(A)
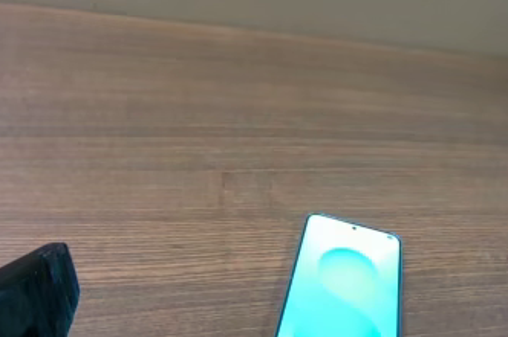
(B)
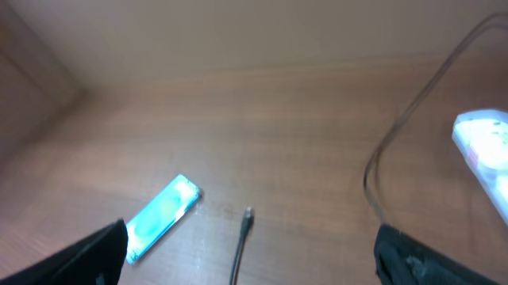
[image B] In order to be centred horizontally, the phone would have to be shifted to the right.
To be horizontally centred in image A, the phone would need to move left.
